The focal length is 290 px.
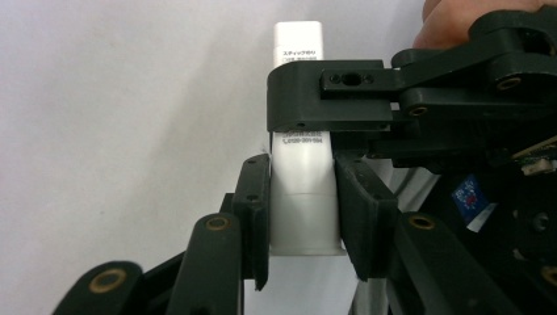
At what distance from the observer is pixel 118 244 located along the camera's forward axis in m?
0.139

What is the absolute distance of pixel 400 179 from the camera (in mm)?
194

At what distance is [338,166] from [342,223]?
1.7cm

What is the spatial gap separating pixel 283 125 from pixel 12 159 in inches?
5.49

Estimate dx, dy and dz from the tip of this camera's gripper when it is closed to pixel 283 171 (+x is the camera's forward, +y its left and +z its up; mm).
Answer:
(-31, 8, 4)

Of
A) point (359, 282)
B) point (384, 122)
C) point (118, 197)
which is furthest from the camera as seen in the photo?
point (359, 282)

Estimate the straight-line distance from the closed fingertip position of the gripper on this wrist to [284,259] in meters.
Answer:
0.067

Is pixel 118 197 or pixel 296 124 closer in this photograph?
pixel 296 124

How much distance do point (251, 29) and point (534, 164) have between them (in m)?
0.165

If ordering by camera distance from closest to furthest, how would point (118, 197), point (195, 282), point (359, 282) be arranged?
point (195, 282), point (118, 197), point (359, 282)

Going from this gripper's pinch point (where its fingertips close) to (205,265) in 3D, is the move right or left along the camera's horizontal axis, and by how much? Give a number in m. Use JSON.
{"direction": "left", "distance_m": 0.023}

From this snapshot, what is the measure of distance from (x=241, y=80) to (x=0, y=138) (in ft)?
0.402

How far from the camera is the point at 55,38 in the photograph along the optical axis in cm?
15.1

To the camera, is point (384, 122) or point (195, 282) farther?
point (384, 122)

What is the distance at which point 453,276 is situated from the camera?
0.158 feet

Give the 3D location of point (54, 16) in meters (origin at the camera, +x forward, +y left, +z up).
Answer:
(0.153, 0.121, 0.077)

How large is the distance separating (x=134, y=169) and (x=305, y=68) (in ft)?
0.366

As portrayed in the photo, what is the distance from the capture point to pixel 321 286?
0.528 ft

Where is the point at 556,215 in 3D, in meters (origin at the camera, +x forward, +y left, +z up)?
(0.111, -0.109, -0.023)

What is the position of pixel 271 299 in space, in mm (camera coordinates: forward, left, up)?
(153, 4, -76)

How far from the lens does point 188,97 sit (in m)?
0.163

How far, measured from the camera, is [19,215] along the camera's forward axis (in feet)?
0.430

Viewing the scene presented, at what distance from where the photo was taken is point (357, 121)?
7.6 cm

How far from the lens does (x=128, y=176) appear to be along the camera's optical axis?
0.481 feet

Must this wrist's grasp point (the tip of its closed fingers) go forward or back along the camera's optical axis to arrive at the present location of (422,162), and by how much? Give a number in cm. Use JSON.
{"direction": "forward", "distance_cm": 2.1}
